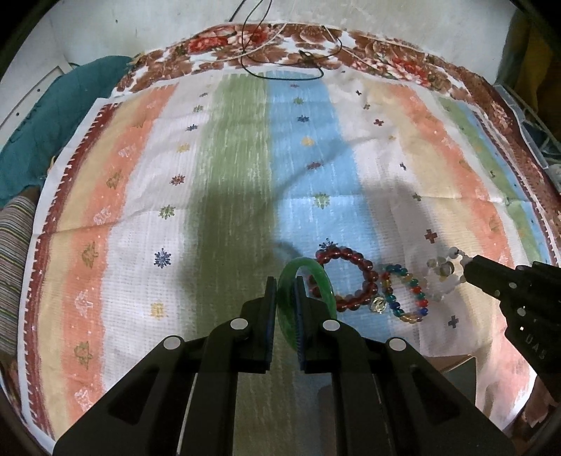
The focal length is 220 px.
From the viewpoint of this photo, the spot at pixel (x=296, y=290) is 11.0 cm away.
A string stretched from the spot at pixel (x=167, y=285) to the spot at pixel (x=323, y=249) would measure 17.4 cm.
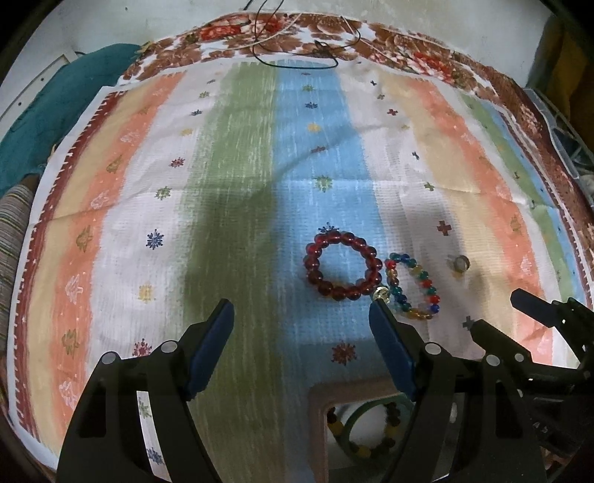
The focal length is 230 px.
From the viewpoint of this photo, the spot at pixel (x=324, y=264) is 21.4 cm away.
A string stretched from the spot at pixel (x=267, y=148) to the spot at pixel (x=239, y=415) would measure 29.5 cm.
